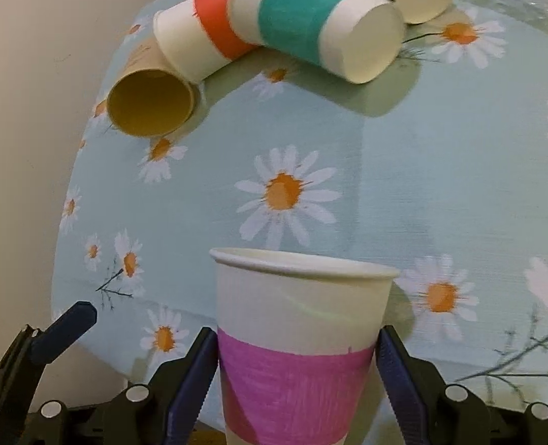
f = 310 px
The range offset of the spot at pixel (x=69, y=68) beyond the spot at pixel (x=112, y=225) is 29.3 centimeters.
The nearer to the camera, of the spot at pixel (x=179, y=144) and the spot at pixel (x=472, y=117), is the spot at pixel (x=472, y=117).
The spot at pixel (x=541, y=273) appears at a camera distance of 10.1 centimeters.
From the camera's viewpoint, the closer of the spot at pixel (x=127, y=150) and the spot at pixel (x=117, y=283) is the spot at pixel (x=117, y=283).
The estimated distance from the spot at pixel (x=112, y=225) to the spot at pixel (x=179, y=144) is 10.4 centimeters.
